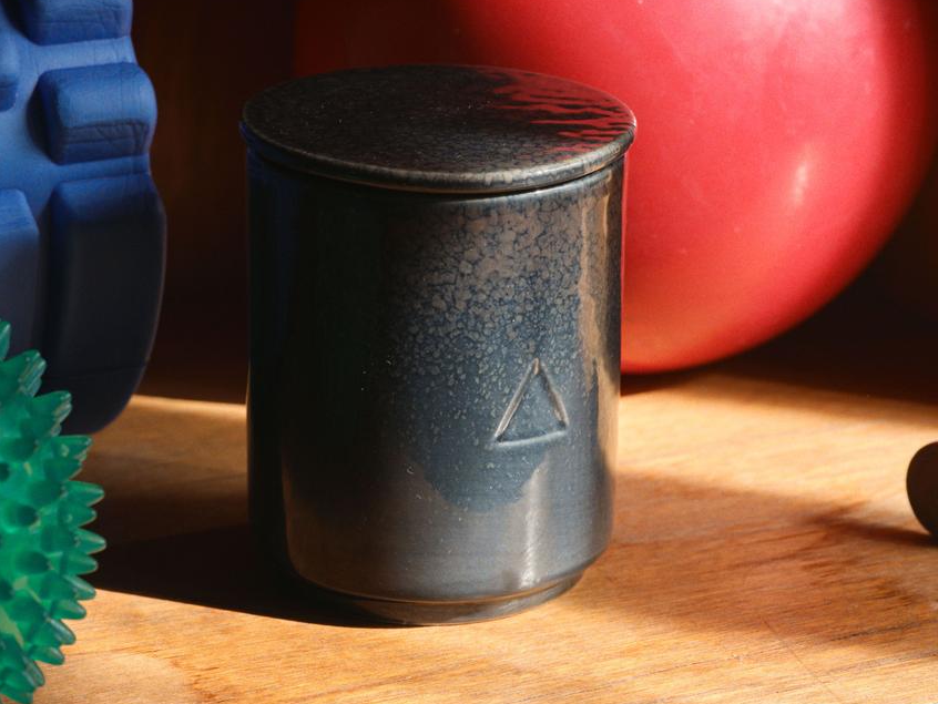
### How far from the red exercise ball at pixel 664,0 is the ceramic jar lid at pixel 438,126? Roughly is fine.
9 cm

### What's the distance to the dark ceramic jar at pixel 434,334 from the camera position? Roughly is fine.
79 cm

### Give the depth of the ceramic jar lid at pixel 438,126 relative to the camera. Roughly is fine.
80 cm

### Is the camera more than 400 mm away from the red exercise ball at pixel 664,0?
yes

